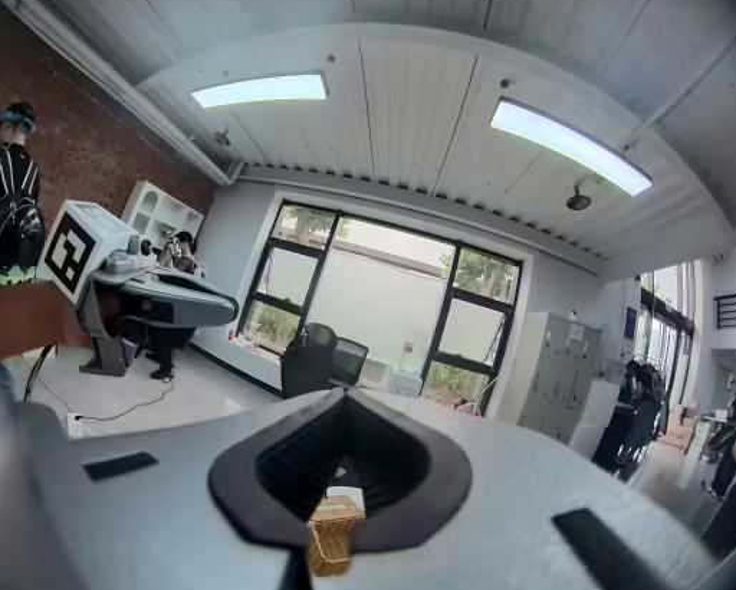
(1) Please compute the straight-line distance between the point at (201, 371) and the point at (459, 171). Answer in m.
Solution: 3.72 metres
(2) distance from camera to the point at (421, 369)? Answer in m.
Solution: 2.66 metres
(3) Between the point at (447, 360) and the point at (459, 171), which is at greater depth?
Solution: the point at (447, 360)
